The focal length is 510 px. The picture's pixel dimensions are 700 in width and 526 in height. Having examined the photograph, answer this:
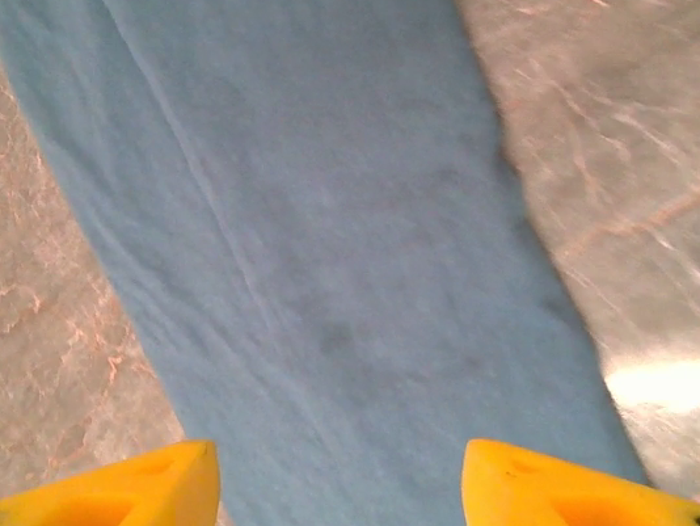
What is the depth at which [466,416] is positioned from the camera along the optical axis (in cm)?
20.6

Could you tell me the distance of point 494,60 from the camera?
0.551 feet

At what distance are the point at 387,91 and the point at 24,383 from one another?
0.320 meters

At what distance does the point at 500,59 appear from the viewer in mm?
167

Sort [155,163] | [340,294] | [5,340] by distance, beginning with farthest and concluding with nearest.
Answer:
[5,340] → [155,163] → [340,294]

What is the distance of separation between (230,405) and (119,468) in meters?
0.192

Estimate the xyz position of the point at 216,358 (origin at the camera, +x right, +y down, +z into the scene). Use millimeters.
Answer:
(-67, 48, 257)

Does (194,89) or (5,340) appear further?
(5,340)

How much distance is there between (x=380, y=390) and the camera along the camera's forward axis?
0.723ft

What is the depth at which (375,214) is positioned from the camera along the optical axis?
20.0cm

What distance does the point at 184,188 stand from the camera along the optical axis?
0.776 ft

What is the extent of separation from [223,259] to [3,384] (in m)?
0.239

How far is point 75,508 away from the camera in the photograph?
0.226 feet

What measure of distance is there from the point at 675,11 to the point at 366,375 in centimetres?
16.5

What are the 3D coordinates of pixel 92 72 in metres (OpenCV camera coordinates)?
(-0.124, -0.091, 0.242)

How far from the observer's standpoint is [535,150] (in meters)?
0.170

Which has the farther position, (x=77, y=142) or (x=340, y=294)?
(x=77, y=142)

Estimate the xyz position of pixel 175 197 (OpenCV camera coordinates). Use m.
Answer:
(-0.083, -0.031, 0.240)

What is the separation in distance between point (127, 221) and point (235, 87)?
96mm

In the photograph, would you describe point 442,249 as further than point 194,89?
No

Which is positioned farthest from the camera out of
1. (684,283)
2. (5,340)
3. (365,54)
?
(5,340)

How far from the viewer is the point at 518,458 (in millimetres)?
81

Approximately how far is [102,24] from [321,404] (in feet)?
0.662
